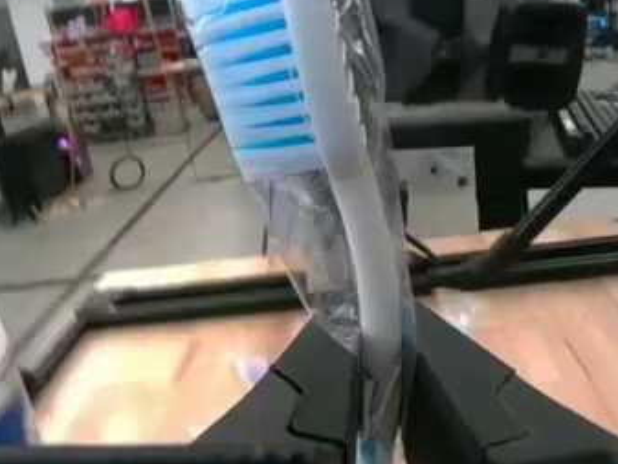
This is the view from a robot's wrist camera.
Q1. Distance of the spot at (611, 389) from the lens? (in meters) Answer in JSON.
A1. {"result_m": 0.521}

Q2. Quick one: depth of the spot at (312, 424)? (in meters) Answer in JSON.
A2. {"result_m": 0.062}

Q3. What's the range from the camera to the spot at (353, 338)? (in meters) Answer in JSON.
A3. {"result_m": 0.087}

